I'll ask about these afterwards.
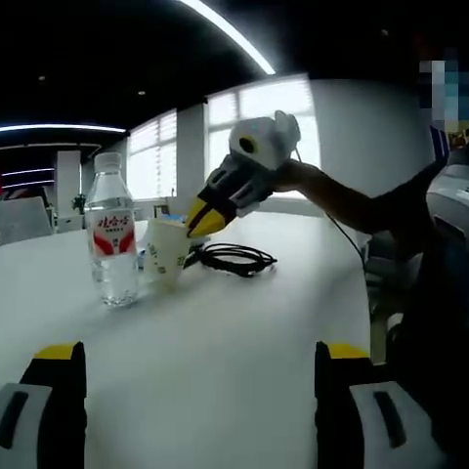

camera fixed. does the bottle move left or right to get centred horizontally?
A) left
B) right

B

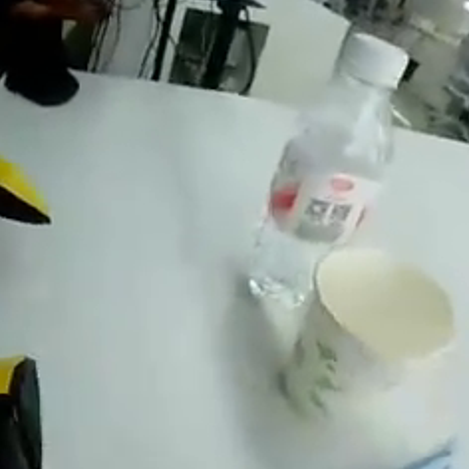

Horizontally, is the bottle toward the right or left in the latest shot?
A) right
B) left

A

